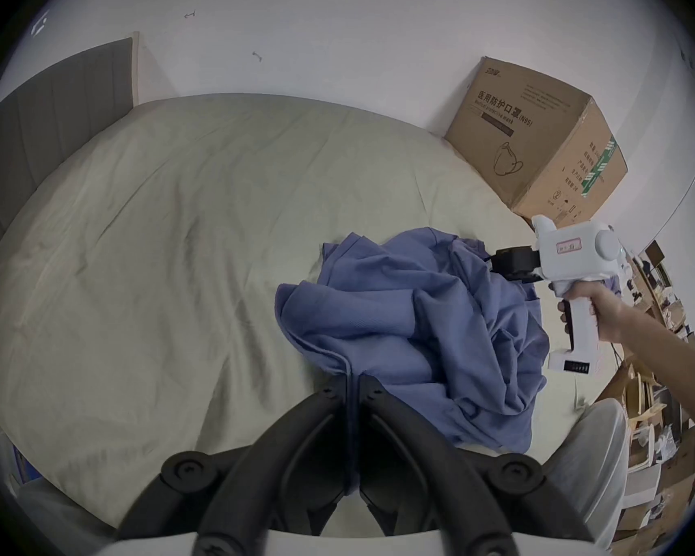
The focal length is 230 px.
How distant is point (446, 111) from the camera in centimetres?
86.1

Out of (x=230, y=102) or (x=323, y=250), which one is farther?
(x=230, y=102)

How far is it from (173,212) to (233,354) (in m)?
0.22

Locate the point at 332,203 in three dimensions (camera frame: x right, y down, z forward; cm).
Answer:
(-2.2, -11.0, 33.1)

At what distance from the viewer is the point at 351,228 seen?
309mm

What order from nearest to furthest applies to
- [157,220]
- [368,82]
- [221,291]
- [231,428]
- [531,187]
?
[231,428] → [221,291] → [157,220] → [531,187] → [368,82]

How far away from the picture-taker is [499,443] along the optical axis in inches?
5.78

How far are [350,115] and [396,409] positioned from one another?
888mm

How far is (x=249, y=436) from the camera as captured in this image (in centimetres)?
13.9

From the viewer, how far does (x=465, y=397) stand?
168 millimetres

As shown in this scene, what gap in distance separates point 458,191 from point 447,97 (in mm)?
712

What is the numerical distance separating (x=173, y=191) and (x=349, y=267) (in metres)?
0.29

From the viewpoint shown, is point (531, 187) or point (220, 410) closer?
point (220, 410)

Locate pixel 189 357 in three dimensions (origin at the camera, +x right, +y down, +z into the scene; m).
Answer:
(-0.136, 0.068, 0.162)

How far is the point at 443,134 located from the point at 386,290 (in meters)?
1.14

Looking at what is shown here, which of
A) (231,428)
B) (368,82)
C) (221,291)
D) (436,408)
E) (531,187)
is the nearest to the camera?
(231,428)

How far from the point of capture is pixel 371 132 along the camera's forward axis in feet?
2.02

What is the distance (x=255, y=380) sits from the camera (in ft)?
0.55

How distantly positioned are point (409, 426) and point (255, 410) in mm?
140

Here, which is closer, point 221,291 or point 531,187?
point 221,291

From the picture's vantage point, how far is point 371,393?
0.292ft

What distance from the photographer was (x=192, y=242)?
0.23m

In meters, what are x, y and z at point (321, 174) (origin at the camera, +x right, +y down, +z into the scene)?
(-0.047, -0.182, 0.377)
